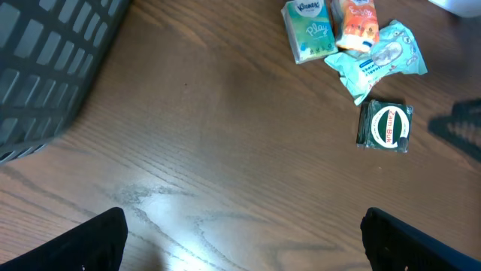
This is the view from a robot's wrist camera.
Is the snack bag located at [355, 15] leftward or rightward of the gripper?
1: left 2: right
2

How far forward along the tool axis does the dark green packet sit relative to the gripper's fingertips?
1: 231 millimeters 2: 478 millimeters
1

Does the dark green packet lie left or right of the jaws?
1: left 2: right
2

Should the arm shift up or down, in the image from its camera, to be aimed at the snack bag located at [355, 15]?
1: down 2: up
2

Determine if the end effector, advanced 100 millimeters along its pointing direction, would still be short of the snack bag located at [355, 15].
1: No 2: Yes
2

